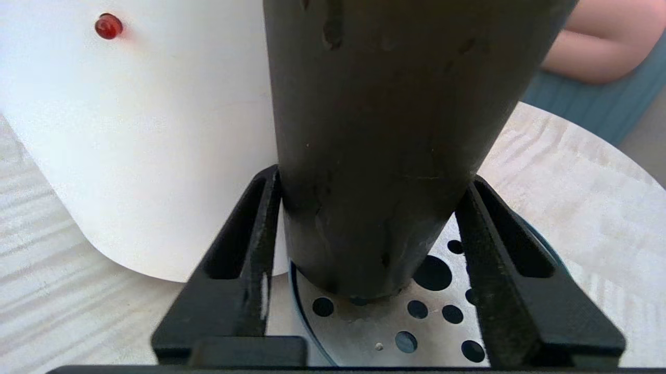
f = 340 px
> Range to point x=183, y=312? Use cm. Tell me briefly.
Its depth is about 7.5 cm.
> Estimate the distance between the camera and point x=408, y=312. Use cm. Tell me briefly.
I'd estimate 12.6 cm.
> So how far is point x=530, y=245 from point x=408, y=312? Use cm. Tell me briefly.
Looks like 5.2 cm.
> How far off is point x=429, y=274 from whoever took this picture? Use cm. Tell me briefly.
I'd say 14.1 cm.
